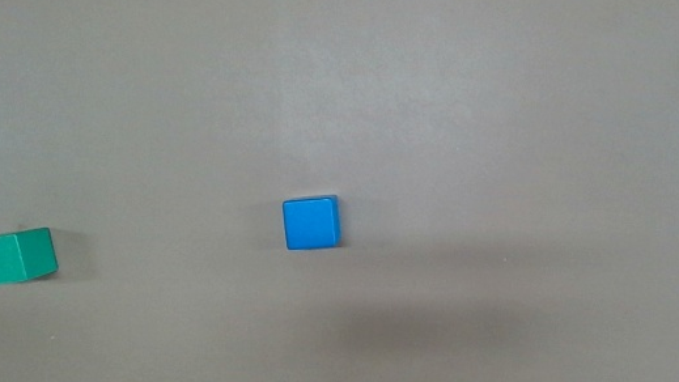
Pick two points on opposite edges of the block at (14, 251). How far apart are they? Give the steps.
Physical span ≈ 5.1 cm
Opposite edges: (11, 233), (19, 282)
Span in the image = sqrt((19 - 11)^2 + (282 - 233)^2) = 50 px
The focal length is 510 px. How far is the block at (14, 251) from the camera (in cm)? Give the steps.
Depth = focal length * physical span / span in the image = 510 * 5.1 / 50 = 52.0 cm
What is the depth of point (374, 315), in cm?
56.6
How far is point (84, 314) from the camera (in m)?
0.566
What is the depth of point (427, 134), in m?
0.543
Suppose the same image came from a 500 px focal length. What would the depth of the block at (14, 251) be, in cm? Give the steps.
Depth = focal length * physical span / span in the image = 500 * 5.1 / 50 = 51.0 cm
